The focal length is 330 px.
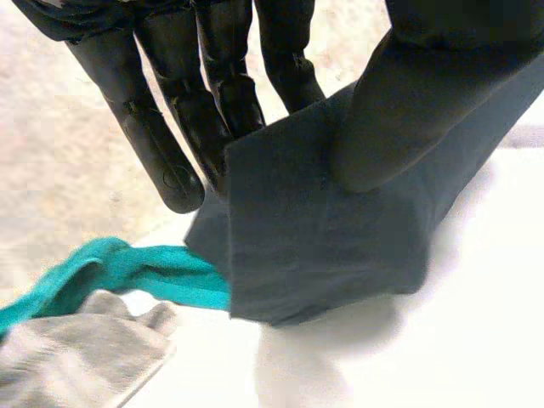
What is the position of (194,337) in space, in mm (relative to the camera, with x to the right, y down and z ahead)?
(-81, 133, 341)

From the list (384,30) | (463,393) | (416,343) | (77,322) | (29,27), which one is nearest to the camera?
(463,393)

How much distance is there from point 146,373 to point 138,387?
0.48 inches

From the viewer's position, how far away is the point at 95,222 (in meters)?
0.67

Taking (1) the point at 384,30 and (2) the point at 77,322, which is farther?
(1) the point at 384,30

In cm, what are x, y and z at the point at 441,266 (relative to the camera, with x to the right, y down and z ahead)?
(14.7, 5.2, 28.9)

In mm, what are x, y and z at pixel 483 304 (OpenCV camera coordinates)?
(156, 72, 245)

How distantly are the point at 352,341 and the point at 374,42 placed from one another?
34.22 inches

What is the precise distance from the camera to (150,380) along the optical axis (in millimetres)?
310

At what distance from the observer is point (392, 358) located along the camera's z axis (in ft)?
0.78

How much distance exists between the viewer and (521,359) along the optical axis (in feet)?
0.67

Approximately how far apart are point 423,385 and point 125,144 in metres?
0.65

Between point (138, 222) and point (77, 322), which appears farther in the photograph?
point (138, 222)

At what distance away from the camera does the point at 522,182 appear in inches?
13.52

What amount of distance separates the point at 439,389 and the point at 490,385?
29 mm

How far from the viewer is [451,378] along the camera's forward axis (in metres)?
0.21

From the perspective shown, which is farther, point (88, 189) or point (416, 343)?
point (88, 189)

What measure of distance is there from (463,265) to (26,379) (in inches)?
15.03

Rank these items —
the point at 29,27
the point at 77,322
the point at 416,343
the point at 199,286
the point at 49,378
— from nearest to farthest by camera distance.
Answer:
the point at 416,343 → the point at 49,378 → the point at 77,322 → the point at 199,286 → the point at 29,27

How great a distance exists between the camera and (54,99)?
0.60 metres

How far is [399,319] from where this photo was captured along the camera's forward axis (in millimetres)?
261

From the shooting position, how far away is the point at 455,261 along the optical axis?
11.37 inches

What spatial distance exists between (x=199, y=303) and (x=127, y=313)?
105 mm
